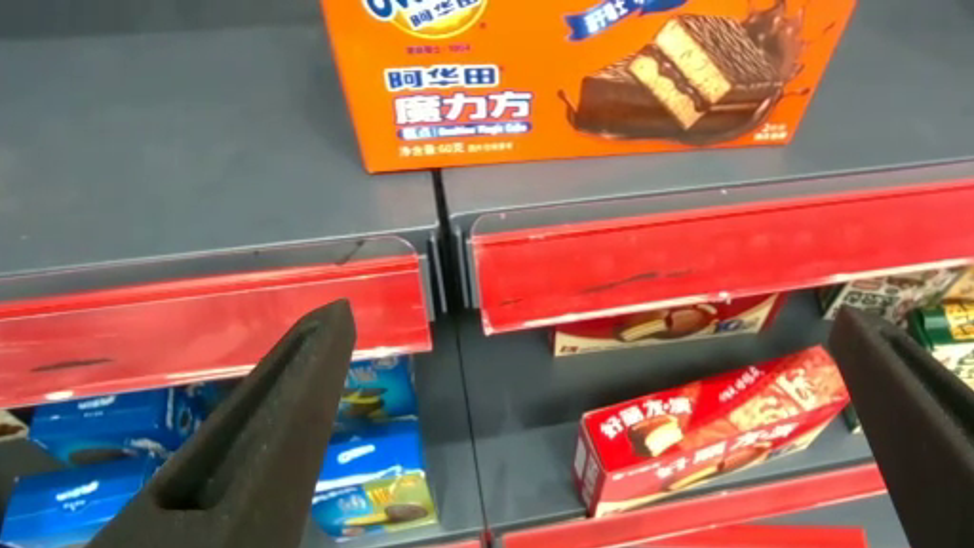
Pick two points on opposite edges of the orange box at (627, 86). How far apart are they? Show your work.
True span ≈ 18.6 cm
Edges: (341, 86), (817, 86)
Span in the image = 817 - 341 = 476 px
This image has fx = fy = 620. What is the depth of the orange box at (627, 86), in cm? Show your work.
Depth = focal length × true span / span in the image = 620 × 18.6 / 476 = 24.2 cm
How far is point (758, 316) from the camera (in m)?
0.694
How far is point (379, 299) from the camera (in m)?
0.248
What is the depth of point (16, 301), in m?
0.216
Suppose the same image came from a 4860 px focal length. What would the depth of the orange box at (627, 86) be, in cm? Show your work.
Depth = focal length × true span / span in the image = 4860 × 18.6 / 476 = 189.9 cm
